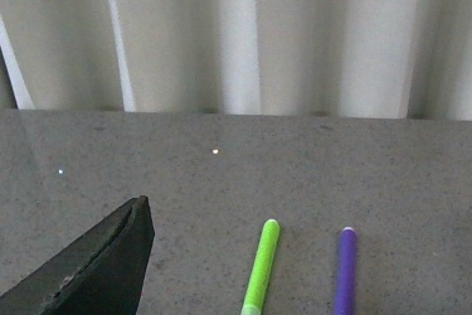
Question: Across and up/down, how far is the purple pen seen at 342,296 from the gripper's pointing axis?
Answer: Right by 2.3 centimetres, down by 26.1 centimetres.

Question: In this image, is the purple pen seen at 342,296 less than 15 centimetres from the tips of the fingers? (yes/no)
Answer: No.

